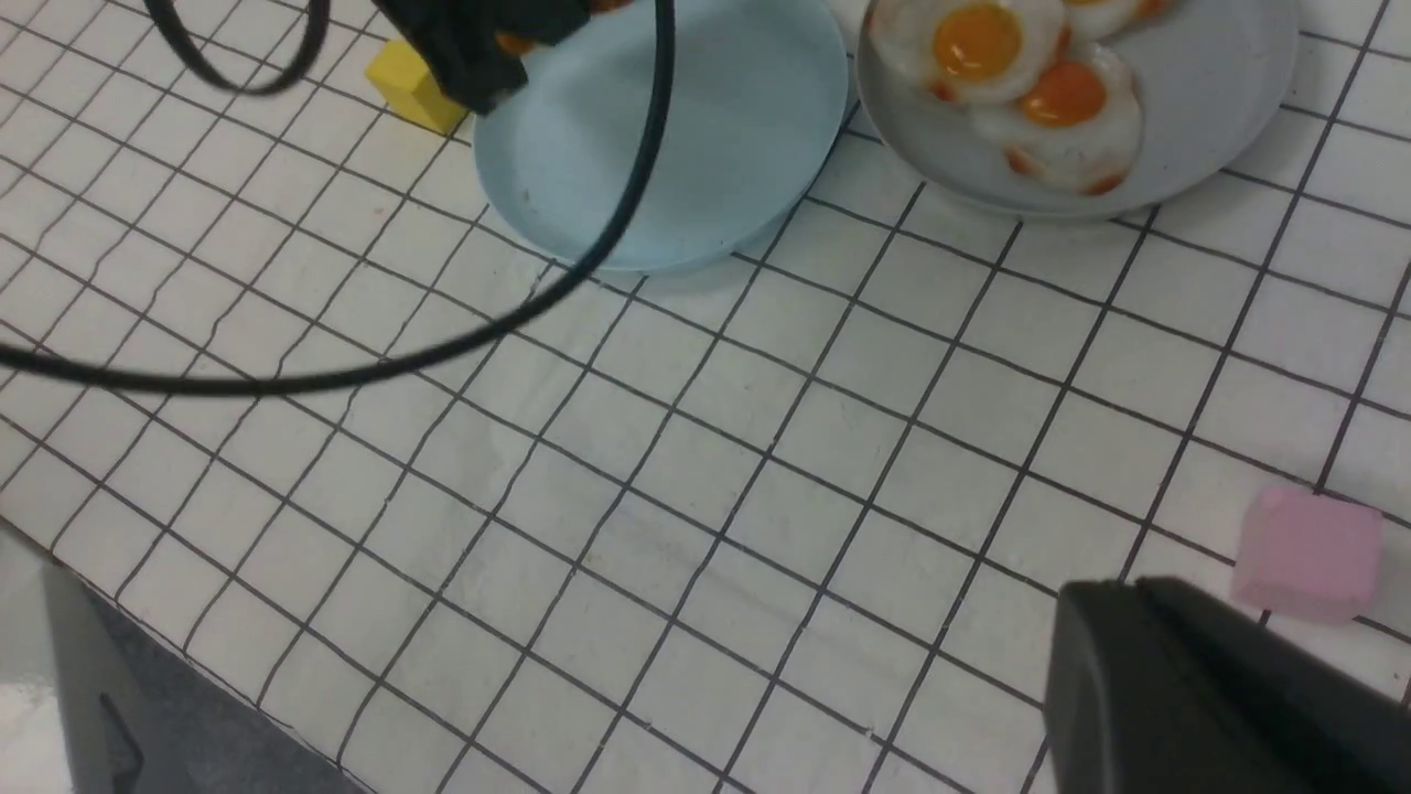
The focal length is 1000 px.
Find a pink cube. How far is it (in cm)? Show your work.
Location: (1310, 538)
Edge pixels: (1296, 616), (1320, 496)
Apparent span = sqrt((1320 - 1296)**2 + (616 - 496)**2) = 122 px
Real span ~ 4.2 cm
Distance from the camera = focal length * real span / apparent span = 1000 * 4.2 / 122 = 34.4 cm
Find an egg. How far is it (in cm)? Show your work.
Location: (967, 47)
Edge pixels: (875, 51), (1062, 51)
Apparent span = 1062 - 875 = 187 px
Real span ~ 8.4 cm
Distance from the camera = focal length * real span / apparent span = 1000 * 8.4 / 187 = 44.9 cm
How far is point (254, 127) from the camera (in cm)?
56.3
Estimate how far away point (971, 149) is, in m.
0.453
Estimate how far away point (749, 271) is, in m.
0.457
